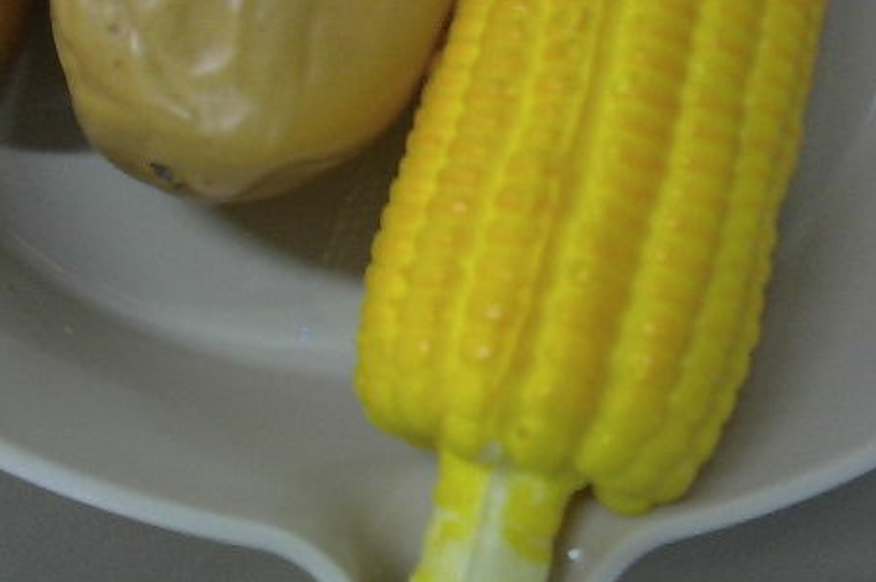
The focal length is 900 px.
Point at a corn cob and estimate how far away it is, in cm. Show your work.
Location: (572, 264)
Opposite edges: (374, 242), (759, 326)
Apparent span = sqrt((759 - 374)^2 + (326 - 242)^2) = 394 px
Physical span: about 5.8 cm
Depth = focal length * physical span / apparent span = 900 * 5.8 / 394 = 13.2 cm
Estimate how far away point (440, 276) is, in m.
0.127
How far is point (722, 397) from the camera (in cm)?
12.9
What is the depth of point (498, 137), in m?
0.129
